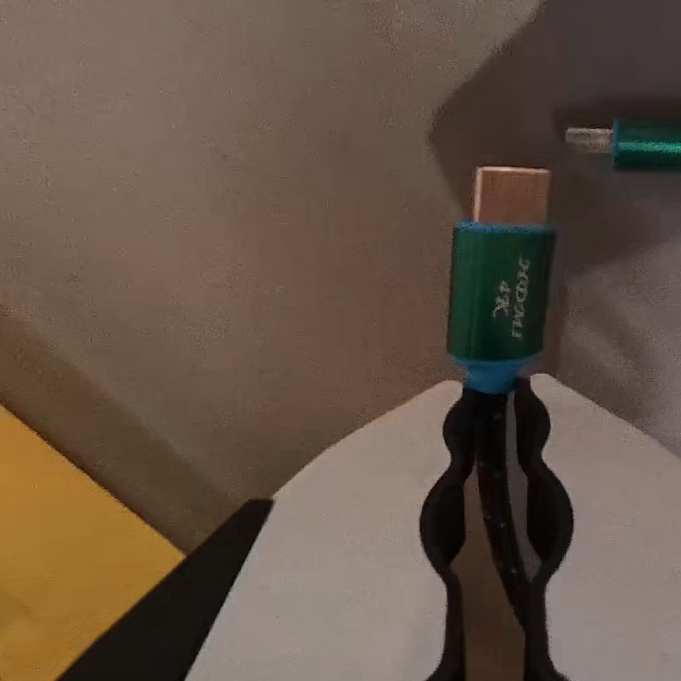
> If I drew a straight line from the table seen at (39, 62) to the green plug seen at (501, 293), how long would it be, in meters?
0.131 meters
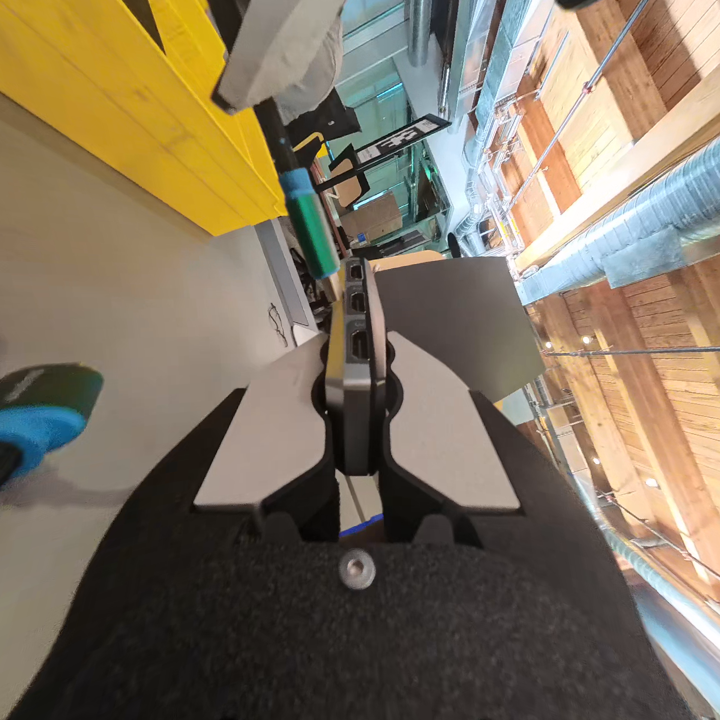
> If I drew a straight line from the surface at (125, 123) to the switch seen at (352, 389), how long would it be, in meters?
0.286 meters
